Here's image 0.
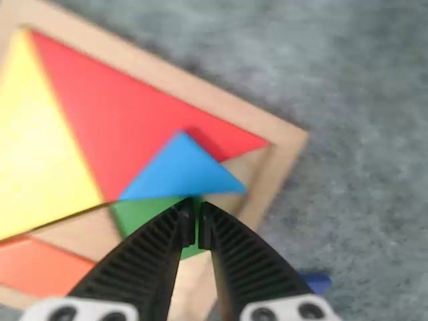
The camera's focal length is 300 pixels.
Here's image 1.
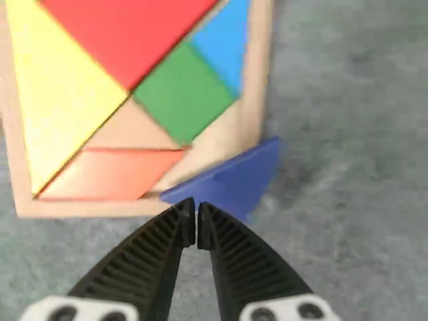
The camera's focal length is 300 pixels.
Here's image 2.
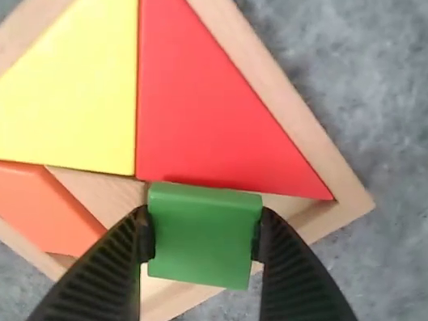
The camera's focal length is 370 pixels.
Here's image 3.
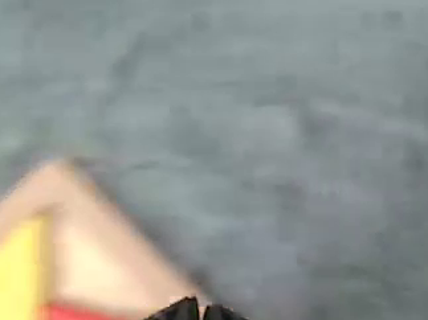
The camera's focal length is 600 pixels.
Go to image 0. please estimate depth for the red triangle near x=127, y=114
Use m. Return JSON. {"estimate_m": 0.119}
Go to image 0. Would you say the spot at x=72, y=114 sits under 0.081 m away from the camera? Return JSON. {"estimate": false}
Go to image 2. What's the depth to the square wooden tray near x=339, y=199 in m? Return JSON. {"estimate_m": 0.136}
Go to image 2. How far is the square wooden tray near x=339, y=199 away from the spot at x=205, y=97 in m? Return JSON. {"estimate_m": 0.063}
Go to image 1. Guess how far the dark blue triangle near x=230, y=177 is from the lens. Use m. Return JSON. {"estimate_m": 0.166}
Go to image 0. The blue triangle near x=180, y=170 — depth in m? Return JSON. {"estimate_m": 0.123}
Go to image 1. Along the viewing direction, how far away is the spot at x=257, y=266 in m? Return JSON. {"estimate_m": 0.092}
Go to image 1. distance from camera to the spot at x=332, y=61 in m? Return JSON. {"estimate_m": 0.160}
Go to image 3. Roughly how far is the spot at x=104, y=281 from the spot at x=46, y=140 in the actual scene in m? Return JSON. {"estimate_m": 0.048}
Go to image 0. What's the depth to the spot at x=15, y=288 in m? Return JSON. {"estimate_m": 0.136}
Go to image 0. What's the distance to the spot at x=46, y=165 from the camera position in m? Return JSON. {"estimate_m": 0.122}
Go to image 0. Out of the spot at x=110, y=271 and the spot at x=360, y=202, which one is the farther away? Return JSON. {"estimate": "spot at x=360, y=202"}
